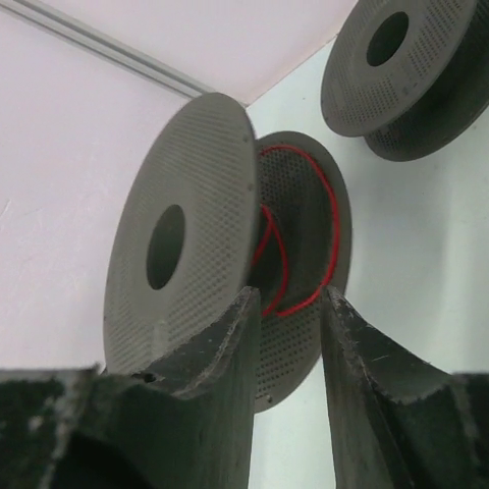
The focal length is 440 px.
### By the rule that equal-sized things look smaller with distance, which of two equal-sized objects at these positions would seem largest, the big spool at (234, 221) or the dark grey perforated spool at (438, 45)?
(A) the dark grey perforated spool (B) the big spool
(B) the big spool

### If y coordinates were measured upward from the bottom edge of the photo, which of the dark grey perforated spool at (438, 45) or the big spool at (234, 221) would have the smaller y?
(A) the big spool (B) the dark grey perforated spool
(A) the big spool

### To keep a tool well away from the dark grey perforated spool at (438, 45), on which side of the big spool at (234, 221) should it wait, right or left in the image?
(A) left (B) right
(A) left

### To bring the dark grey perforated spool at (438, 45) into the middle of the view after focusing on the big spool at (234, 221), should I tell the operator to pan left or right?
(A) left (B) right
(B) right

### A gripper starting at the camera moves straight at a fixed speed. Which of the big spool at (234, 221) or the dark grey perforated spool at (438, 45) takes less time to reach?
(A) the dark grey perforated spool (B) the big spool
(B) the big spool

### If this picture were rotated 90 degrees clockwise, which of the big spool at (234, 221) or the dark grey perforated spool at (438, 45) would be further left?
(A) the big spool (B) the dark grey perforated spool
(A) the big spool

